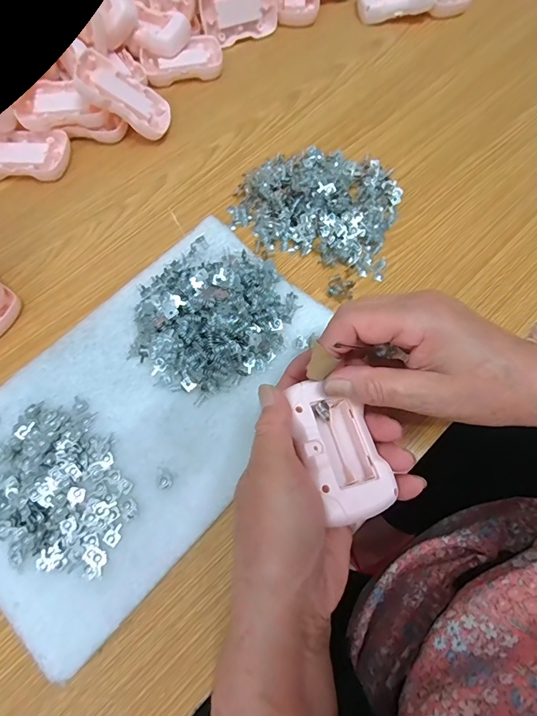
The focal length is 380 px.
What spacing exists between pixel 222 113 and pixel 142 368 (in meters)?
0.301

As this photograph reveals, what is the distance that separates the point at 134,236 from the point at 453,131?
0.360 m

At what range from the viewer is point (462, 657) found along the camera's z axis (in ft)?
0.778

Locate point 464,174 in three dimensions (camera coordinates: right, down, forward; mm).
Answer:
(207, -194, 405)

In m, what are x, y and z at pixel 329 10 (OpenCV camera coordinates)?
(0.077, -0.441, 0.486)

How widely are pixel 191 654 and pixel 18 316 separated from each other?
29.0 cm

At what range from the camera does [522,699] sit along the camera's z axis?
0.198 metres

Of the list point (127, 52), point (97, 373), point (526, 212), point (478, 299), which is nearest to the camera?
point (97, 373)

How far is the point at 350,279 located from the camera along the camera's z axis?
0.339 meters

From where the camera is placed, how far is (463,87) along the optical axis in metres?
0.440

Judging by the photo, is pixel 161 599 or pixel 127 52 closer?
pixel 161 599

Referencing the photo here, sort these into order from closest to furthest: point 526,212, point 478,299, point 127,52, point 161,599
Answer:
point 161,599
point 478,299
point 526,212
point 127,52

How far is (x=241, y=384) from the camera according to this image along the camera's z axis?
0.295 metres

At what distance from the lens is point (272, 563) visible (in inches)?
7.12

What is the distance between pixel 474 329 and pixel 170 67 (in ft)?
1.420

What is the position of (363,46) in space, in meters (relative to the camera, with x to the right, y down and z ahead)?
(0.114, -0.376, 0.463)

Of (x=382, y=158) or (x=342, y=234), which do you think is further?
(x=382, y=158)

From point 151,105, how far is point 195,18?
0.147m

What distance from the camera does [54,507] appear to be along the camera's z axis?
0.264 metres

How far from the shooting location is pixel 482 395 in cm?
20.6

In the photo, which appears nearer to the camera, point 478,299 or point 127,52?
point 478,299

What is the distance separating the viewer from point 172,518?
26.2 cm

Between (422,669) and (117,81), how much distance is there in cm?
54.8
